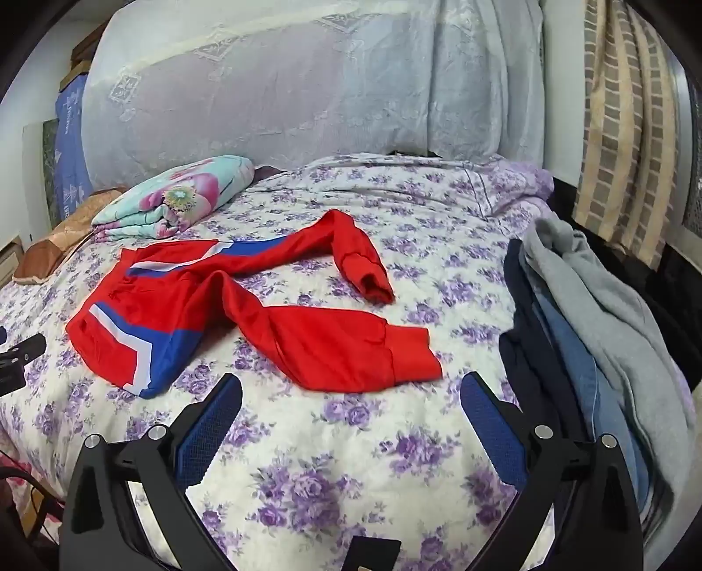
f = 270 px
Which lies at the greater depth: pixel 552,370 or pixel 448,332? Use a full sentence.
Of pixel 552,370 and pixel 448,332, the one farther from the camera is pixel 448,332.
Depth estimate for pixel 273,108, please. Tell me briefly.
The image puts pixel 273,108 at a depth of 0.710 m.
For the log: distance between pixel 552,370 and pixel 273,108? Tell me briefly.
Straight-line distance, pixel 552,370 to pixel 273,108: 0.982 m.
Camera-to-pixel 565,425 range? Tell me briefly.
The camera sees pixel 565,425 at a depth of 0.172 m.
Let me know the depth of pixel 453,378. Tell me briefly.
Along the camera's viewing axis, pixel 453,378 is 0.257 m out.
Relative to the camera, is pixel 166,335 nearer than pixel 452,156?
yep
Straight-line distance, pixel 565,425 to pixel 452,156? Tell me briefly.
The estimated distance from pixel 452,156 to pixel 565,425 is 0.805 m.
